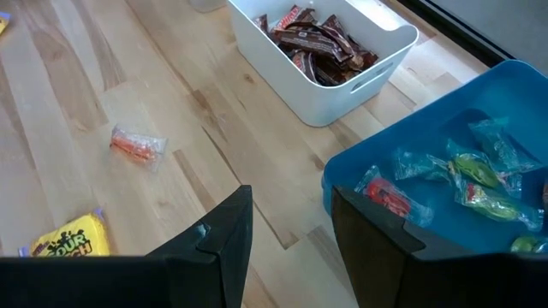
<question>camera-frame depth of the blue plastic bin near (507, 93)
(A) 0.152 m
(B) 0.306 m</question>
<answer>B</answer>
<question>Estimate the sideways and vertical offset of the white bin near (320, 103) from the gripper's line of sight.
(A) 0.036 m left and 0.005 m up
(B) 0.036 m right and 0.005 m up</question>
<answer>B</answer>
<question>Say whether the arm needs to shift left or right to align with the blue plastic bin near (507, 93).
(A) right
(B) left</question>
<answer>A</answer>
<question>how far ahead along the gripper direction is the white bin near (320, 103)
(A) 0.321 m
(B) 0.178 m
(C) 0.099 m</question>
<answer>B</answer>
